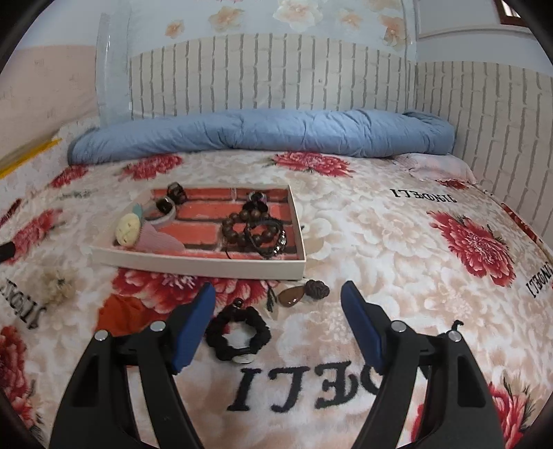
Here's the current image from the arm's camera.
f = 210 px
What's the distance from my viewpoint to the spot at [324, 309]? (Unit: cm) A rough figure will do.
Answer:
23 centimeters.
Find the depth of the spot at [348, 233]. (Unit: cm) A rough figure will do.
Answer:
35 centimeters.
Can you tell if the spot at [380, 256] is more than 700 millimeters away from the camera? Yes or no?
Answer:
No.
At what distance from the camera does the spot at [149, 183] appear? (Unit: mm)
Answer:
521 millimeters.
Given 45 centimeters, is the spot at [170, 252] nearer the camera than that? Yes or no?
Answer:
Yes.
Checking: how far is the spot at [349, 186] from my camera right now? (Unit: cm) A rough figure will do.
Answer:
52 centimeters.
